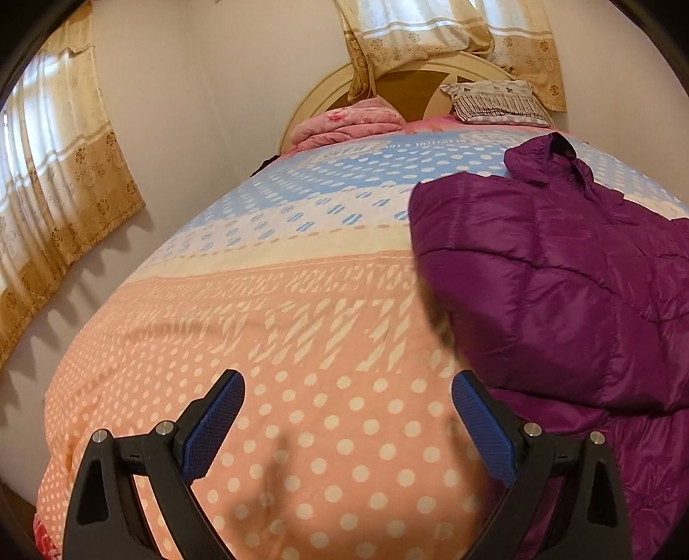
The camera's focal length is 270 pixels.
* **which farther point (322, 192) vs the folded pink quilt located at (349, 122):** The folded pink quilt located at (349, 122)
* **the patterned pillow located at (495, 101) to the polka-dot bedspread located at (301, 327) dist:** 158 cm
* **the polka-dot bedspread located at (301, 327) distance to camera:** 22 cm
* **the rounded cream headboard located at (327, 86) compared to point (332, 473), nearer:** Point (332, 473)
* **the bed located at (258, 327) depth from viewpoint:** 23 cm
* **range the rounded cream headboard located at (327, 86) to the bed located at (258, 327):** 179 cm
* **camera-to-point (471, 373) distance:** 10 cm
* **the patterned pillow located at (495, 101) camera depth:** 98 cm
